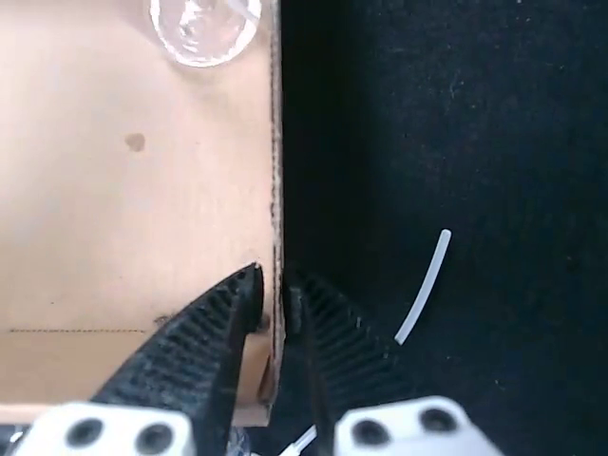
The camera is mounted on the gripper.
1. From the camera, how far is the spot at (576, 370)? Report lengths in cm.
14.7 centimeters, roughly.
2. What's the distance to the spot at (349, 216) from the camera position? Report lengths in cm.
It's about 14.9 centimeters away.
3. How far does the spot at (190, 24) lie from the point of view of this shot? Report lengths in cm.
I'd say 13.2 centimeters.
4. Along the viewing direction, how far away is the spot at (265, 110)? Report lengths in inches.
About 5.3 inches from the camera.
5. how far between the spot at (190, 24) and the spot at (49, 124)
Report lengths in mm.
Estimated: 57 millimeters.
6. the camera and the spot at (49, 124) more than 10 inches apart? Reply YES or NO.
NO
